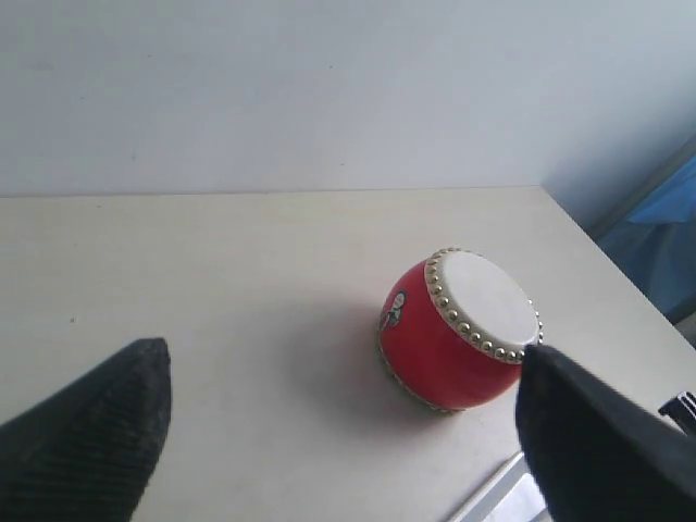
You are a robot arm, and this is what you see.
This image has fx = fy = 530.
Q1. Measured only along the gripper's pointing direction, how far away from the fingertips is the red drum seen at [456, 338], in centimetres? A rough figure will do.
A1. 28 cm

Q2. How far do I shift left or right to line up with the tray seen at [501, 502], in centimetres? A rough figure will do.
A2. right 13 cm

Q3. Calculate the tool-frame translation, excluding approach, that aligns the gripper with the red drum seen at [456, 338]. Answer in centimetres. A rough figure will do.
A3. right 9 cm; down 16 cm

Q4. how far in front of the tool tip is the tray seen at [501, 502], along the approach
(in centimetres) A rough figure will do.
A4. 25 cm

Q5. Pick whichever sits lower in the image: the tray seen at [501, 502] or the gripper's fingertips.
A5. the tray seen at [501, 502]

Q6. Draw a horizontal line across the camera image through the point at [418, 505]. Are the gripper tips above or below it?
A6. above

